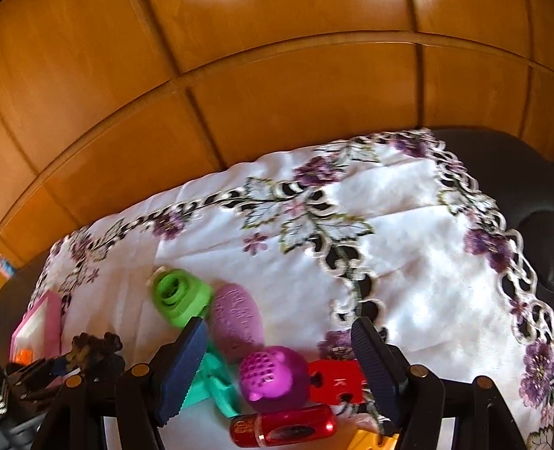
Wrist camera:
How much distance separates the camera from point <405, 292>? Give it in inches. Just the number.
7.1

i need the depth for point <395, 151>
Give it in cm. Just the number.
30.7

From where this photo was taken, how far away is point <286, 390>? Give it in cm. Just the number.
14.0

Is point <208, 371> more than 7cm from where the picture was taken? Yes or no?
Yes.

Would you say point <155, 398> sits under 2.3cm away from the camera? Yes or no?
No.

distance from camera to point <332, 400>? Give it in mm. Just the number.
128

